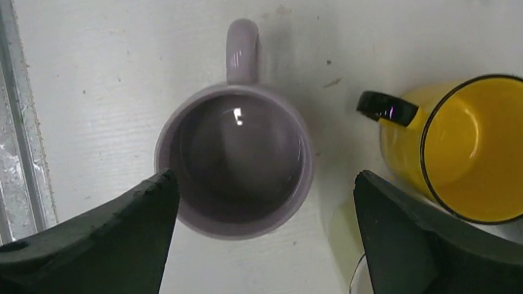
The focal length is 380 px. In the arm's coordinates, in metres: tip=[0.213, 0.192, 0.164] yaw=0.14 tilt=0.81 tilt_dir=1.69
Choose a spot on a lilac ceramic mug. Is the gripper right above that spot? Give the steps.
Lilac ceramic mug: pixel (235, 145)
Going straight down, the gripper lands at: (264, 141)
Offset right in the image ~ -0.022 m
Offset up in the image ~ -0.003 m
Image right, in the arm's axes = (cos(yaw), sin(yaw)) = (cos(0.14), sin(0.14)) = (0.990, 0.140)
Image up, in the arm's axes = (-sin(yaw), cos(yaw)) = (-0.140, 0.990)
Move = offset right * image right + offset up * image up = -0.022 * (0.990, 0.140) + (-0.003) * (-0.140, 0.990) = (-0.021, -0.006) m
Target = tip + move = (0.213, 0.192) + (-0.021, -0.006) = (0.192, 0.186) m
Length of the move = sqrt((-0.021)**2 + (-0.006)**2) = 0.022 m
Lined up (within 0.02 m)? 0.022 >= 0.02, so no
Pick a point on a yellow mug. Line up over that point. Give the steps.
Yellow mug: pixel (478, 144)
Going straight down, the gripper lands at: (264, 141)
Offset right in the image ~ 0.168 m
Offset up in the image ~ 0.000 m
Image right, in the arm's axes = (cos(yaw), sin(yaw)) = (cos(0.14), sin(0.14)) = (0.990, 0.140)
Image up, in the arm's axes = (-sin(yaw), cos(yaw)) = (-0.140, 0.990)
Move = offset right * image right + offset up * image up = 0.168 * (0.990, 0.140) + 0.000 * (-0.140, 0.990) = (0.166, 0.024) m
Target = tip + move = (0.213, 0.192) + (0.166, 0.024) = (0.379, 0.216) m
Length of the move = sqrt(0.166**2 + 0.024**2) = 0.168 m
Lined up before the move (within 0.02 m)? 0.168 >= 0.02, so no
